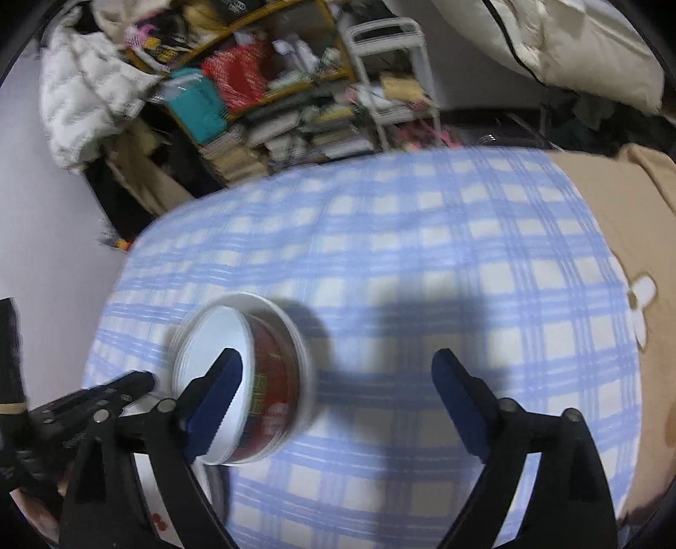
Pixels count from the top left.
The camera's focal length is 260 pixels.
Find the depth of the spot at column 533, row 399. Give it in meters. 0.133 m
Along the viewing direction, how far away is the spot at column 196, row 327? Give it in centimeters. 19.7 cm
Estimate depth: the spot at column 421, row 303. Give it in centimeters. 20.5 cm
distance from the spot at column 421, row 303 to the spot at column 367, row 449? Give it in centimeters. 12.4 cm
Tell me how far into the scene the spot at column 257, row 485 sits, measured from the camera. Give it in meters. 0.166 m
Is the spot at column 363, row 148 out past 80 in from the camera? no
